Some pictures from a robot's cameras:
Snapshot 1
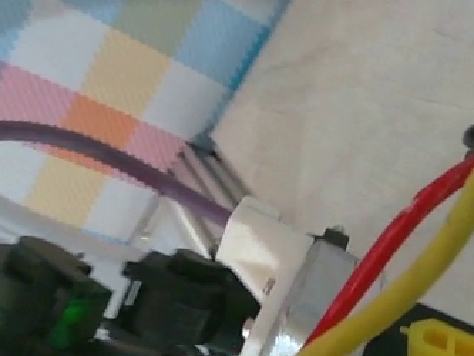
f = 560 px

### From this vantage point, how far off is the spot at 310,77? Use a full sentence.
The z-distance from the camera to the spot at 310,77 is 58.9 cm.

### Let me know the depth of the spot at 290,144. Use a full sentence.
The z-distance from the camera to the spot at 290,144 is 57.6 cm.

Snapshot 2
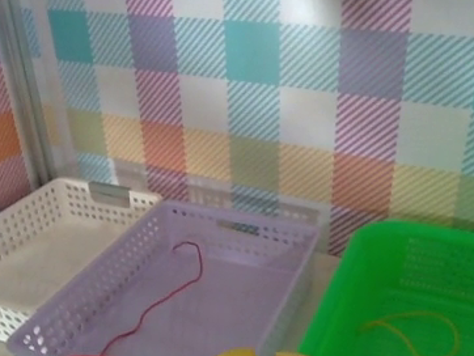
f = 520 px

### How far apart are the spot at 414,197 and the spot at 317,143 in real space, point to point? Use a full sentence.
Measured point to point, the spot at 414,197 and the spot at 317,143 are 15.7 cm apart.

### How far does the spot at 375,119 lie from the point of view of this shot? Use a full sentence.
The camera sees the spot at 375,119 at a depth of 69.3 cm.

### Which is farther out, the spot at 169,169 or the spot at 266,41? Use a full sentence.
As for the spot at 169,169 and the spot at 266,41, the farther away is the spot at 169,169.

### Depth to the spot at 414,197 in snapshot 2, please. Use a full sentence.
The depth of the spot at 414,197 in snapshot 2 is 70.9 cm.

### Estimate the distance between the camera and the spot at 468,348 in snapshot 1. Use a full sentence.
The distance from the camera to the spot at 468,348 in snapshot 1 is 23.0 cm.

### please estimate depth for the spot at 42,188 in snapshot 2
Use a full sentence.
The spot at 42,188 in snapshot 2 lies at roughly 84.9 cm from the camera.

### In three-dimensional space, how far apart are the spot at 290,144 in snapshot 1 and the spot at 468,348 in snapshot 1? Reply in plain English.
Straight-line distance, the spot at 290,144 in snapshot 1 to the spot at 468,348 in snapshot 1: 36.3 cm.

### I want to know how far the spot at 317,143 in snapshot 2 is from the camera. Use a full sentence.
From the lens, the spot at 317,143 in snapshot 2 is about 75.1 cm away.

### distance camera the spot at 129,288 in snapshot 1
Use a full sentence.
The camera sees the spot at 129,288 in snapshot 1 at a depth of 41.3 cm.

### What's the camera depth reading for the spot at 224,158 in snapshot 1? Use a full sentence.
The spot at 224,158 in snapshot 1 sits 67.3 cm from the camera.

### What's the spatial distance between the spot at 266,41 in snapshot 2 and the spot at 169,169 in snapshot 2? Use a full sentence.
From the spot at 266,41 in snapshot 2 to the spot at 169,169 in snapshot 2 it is 30.3 cm.

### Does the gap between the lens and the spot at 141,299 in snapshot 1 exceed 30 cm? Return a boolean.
True

